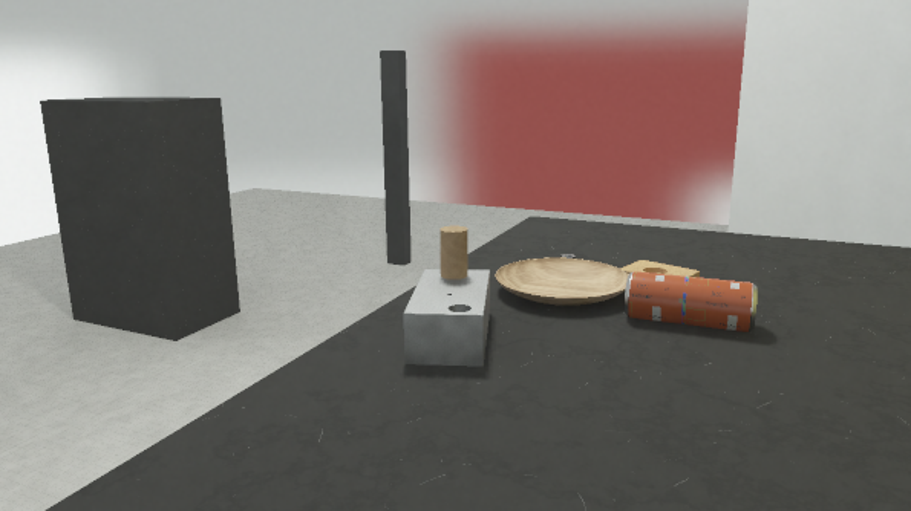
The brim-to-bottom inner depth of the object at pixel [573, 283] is 2 centimetres.
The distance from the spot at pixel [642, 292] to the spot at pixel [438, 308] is 24 centimetres.
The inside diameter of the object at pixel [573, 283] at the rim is 17 centimetres.
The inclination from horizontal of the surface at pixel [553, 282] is 3 deg.
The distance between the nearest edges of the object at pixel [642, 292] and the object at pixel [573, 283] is 1 centimetre.
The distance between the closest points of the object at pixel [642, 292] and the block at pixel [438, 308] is 15 centimetres.
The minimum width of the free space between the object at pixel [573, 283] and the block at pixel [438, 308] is 3 centimetres.
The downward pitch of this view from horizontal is 15 deg.
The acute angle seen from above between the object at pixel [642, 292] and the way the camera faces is 68 deg.
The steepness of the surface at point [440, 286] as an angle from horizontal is 0 deg.
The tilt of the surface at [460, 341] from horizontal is 90 deg.
